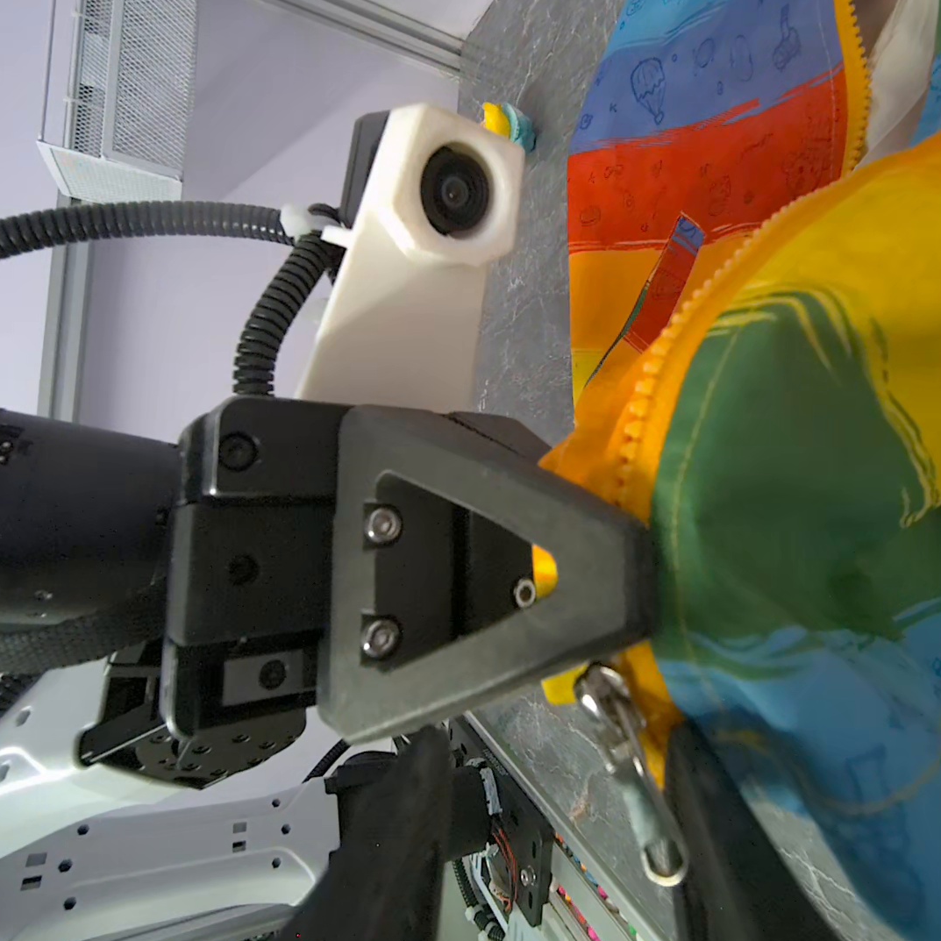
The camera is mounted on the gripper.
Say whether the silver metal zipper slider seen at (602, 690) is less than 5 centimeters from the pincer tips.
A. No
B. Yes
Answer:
B.
